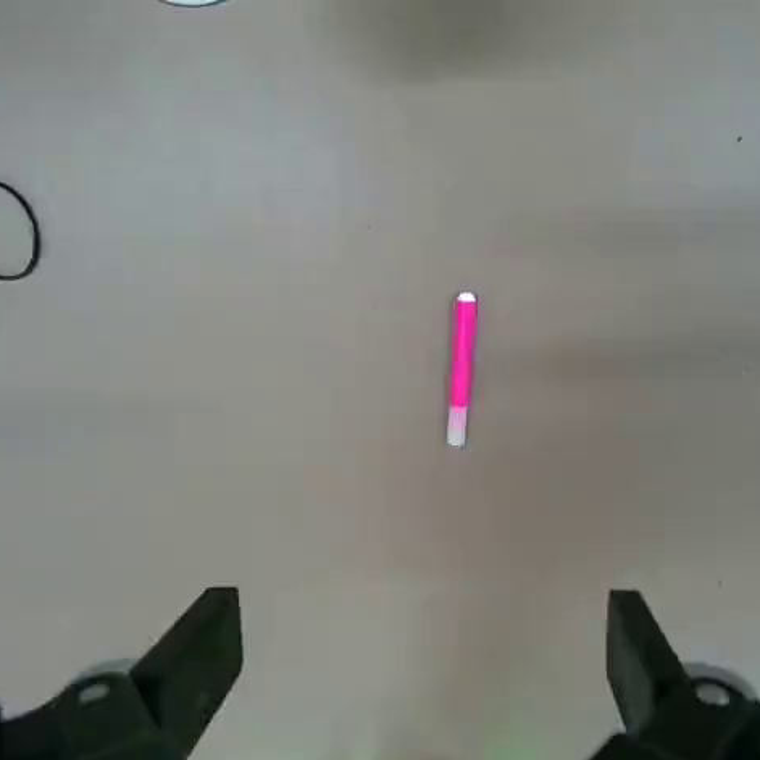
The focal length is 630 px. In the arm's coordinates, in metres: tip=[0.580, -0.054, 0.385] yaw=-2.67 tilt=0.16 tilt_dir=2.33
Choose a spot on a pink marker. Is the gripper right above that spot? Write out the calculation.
Pink marker: at (463, 338)
Where the gripper would land: (438, 329)
Offset right in the picture ≈ 0.022 m
Offset up in the picture ≈ -0.006 m
Picture right, in the arm's axes = (cos(yaw), sin(yaw)) = (cos(-2.67), sin(-2.67)) = (-0.891, -0.454)
Picture up, in the arm's axes = (-sin(yaw), cos(yaw)) = (0.454, -0.891)
Move = offset right × picture right + offset up × picture up = 0.022 × (-0.891, -0.454) + (-0.006) × (0.454, -0.891) = (-0.022, -0.005) m
Target = tip + move = (0.580, -0.054) + (-0.022, -0.005) = (0.558, -0.059) m
Distance to move = √((-0.022)² + (-0.005)²) = 0.023 m
Lined up (within 0.02 m)? 0.023 ≥ 0.02, so no
